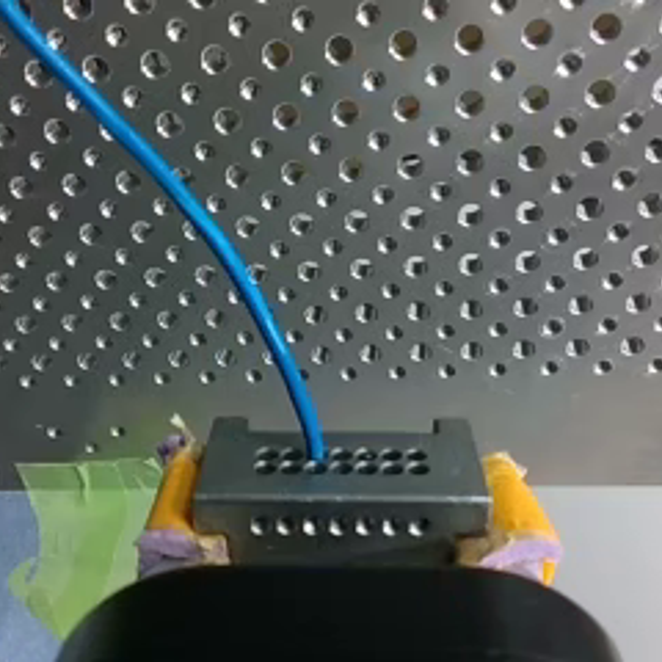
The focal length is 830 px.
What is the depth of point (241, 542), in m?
0.13
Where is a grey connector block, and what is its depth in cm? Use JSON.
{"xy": [373, 506], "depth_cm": 12.3}
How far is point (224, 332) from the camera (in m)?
0.33
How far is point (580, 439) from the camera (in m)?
0.35
